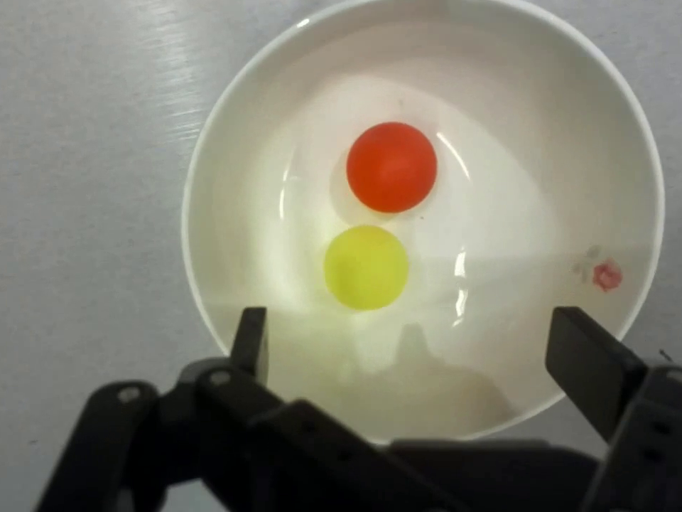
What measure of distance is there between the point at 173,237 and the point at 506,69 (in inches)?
7.09

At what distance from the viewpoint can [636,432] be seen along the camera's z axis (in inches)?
3.68

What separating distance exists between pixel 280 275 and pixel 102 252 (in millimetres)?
104

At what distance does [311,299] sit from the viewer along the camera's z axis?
261 millimetres

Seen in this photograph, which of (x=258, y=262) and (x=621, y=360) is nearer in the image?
(x=621, y=360)

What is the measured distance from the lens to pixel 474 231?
26.2 cm

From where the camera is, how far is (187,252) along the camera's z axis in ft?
0.635

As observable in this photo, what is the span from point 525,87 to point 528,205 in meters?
0.060

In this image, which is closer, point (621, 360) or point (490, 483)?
point (490, 483)

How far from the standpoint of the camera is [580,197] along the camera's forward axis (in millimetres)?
226

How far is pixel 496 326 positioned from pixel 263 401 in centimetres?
17.6

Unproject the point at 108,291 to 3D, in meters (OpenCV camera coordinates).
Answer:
(-0.130, 0.020, 0.284)

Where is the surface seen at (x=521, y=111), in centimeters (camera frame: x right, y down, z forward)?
(7.5, -6.1, 22.5)

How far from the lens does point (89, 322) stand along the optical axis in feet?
0.948

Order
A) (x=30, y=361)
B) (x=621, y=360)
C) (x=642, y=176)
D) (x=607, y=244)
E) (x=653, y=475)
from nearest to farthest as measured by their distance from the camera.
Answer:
(x=653, y=475)
(x=621, y=360)
(x=642, y=176)
(x=607, y=244)
(x=30, y=361)

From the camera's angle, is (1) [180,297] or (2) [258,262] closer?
(2) [258,262]

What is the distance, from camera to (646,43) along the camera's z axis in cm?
25.0

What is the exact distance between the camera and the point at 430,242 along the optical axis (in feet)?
0.869

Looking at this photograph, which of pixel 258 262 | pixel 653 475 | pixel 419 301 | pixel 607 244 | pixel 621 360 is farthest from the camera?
pixel 419 301

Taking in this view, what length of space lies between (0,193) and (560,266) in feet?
0.931

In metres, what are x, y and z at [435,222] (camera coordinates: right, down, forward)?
(0.046, -0.016, 0.262)

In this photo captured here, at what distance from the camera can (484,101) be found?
9.12 inches

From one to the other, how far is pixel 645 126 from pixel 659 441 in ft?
0.425
